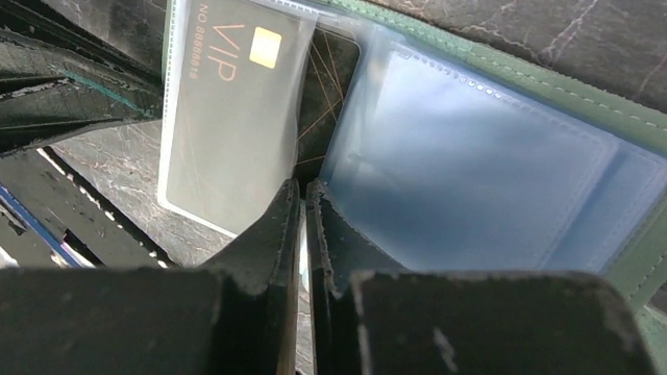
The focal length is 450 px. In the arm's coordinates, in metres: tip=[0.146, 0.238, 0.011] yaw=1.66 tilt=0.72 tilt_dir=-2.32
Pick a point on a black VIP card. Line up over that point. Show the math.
Black VIP card: pixel (227, 115)
Going straight down, the gripper lands at: (313, 178)
Error right in the image ≈ -0.025 m
Error up in the image ≈ 0.022 m
Image right, in the arm's axes = (cos(yaw), sin(yaw)) = (cos(1.66), sin(1.66)) = (-0.089, 0.996)
Image up, in the arm's axes = (-sin(yaw), cos(yaw)) = (-0.996, -0.089)
Move = error right × image right + error up × image up = -0.025 × (-0.089, 0.996) + 0.022 × (-0.996, -0.089) = (-0.020, -0.027) m
Target = tip + move = (0.146, 0.238) + (-0.020, -0.027) = (0.126, 0.211) m
Distance to move = √((-0.020)² + (-0.027)²) = 0.034 m
Lined up before the move (within 0.02 m)? 0.034 ≥ 0.02, so no
